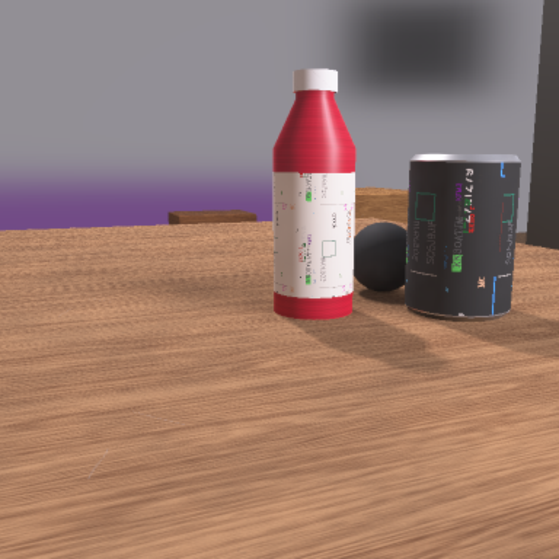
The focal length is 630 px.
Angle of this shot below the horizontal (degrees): 11
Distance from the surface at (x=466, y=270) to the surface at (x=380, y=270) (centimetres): 8.9
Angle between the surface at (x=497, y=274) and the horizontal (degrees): 90
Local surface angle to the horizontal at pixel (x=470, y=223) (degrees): 90
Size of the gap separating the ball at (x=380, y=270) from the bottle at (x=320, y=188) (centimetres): 3.2
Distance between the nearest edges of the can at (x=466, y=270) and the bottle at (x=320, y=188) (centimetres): 3.8
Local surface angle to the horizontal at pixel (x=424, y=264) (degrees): 90
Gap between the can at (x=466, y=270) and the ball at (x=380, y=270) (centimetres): 1.4
